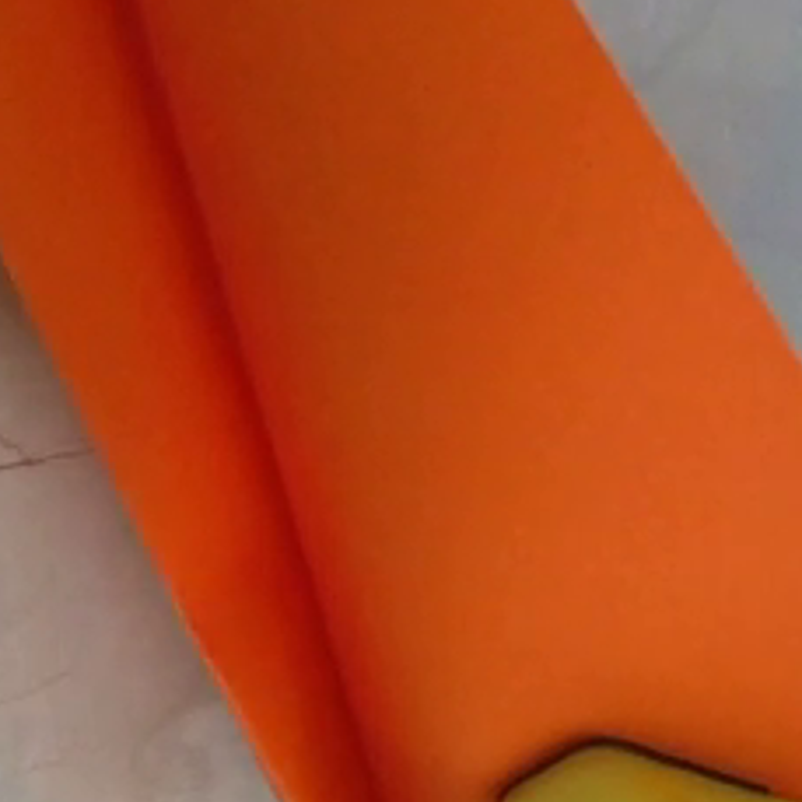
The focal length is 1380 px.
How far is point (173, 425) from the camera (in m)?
0.130
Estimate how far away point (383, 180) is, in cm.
10.7
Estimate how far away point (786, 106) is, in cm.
28.7
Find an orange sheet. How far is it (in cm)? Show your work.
Location: (488, 481)
Opposite edges: (72, 378), (626, 84)
Apparent size = sqrt((626 - 72)**2 + (378 - 84)**2) = 627 px
Actual size ~ 5.3 cm
Depth = focal length * actual size / apparent size = 1380 * 5.3 / 627 = 11.7 cm
